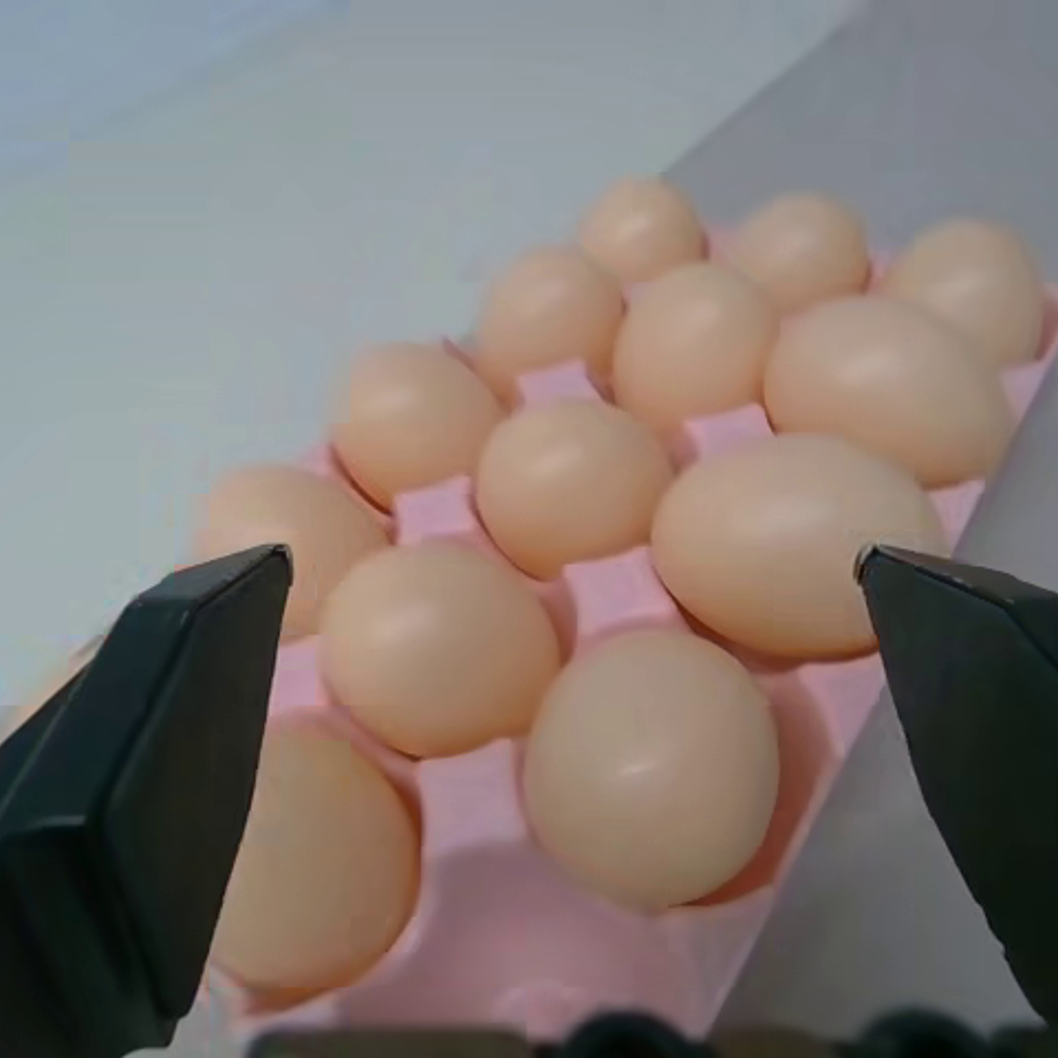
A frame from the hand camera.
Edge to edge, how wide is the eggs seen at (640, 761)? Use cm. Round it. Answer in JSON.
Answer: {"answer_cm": 4}
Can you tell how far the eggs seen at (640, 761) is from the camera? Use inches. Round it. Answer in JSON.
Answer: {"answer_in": 5}
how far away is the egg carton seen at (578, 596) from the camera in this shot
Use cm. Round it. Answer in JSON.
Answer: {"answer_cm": 16}
